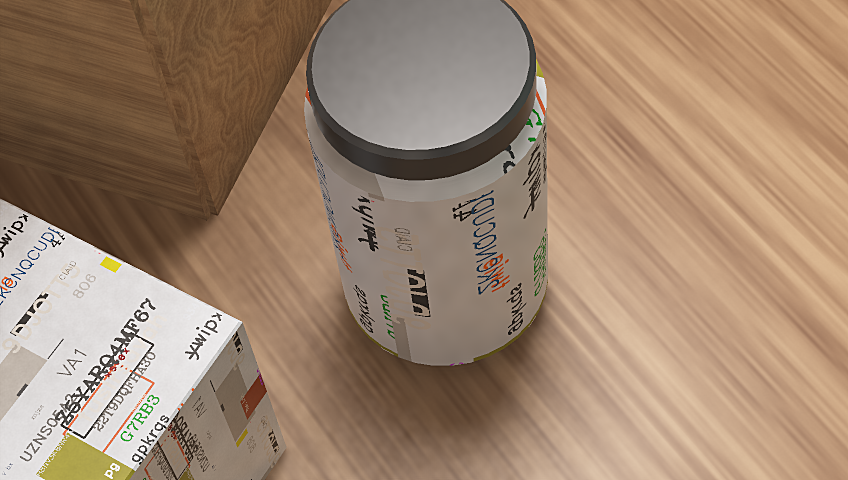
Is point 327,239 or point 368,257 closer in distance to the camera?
point 368,257

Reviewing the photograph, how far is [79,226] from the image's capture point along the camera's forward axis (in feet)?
2.022

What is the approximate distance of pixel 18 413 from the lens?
0.470 meters

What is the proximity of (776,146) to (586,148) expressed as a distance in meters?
0.073

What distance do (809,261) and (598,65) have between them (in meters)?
0.119

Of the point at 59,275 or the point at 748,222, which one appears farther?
the point at 748,222

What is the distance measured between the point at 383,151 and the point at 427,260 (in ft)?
0.179

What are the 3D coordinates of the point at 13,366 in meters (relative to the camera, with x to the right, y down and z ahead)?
(-0.124, 0.038, 0.478)

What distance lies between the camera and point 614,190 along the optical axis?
60.7cm

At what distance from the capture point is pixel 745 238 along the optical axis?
23.32 inches

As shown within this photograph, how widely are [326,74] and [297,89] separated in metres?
0.168

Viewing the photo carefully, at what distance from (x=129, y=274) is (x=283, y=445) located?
98 millimetres

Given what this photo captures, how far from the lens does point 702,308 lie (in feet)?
1.897

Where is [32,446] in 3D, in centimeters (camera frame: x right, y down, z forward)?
(-11.4, 6.0, 46.4)

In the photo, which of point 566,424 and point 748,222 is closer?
point 566,424

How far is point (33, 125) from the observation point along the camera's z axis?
1.972 ft

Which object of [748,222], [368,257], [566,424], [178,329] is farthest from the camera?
[748,222]

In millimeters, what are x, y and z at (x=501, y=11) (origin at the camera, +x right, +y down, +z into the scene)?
(24, -70, 485)

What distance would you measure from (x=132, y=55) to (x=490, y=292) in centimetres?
14.3

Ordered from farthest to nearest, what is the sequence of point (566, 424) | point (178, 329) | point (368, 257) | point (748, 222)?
point (748, 222)
point (566, 424)
point (368, 257)
point (178, 329)

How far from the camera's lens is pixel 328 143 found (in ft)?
1.588

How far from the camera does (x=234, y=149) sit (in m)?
0.611

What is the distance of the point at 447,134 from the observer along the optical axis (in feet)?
1.518
